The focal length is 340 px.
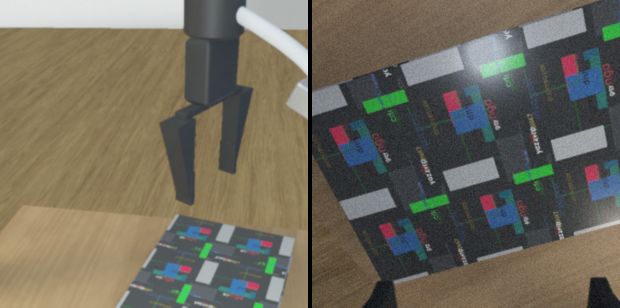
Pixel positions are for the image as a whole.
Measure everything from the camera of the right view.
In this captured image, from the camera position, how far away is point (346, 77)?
0.270 m

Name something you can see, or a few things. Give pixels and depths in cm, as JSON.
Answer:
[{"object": "book", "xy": [494, 141], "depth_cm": 25.2}]

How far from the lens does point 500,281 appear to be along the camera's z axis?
334mm

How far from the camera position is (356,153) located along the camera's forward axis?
0.261 metres

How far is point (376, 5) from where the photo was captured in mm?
250

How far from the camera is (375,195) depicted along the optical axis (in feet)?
0.894

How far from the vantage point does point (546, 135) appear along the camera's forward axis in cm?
24.8

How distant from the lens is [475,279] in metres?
0.334

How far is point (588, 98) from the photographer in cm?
23.6
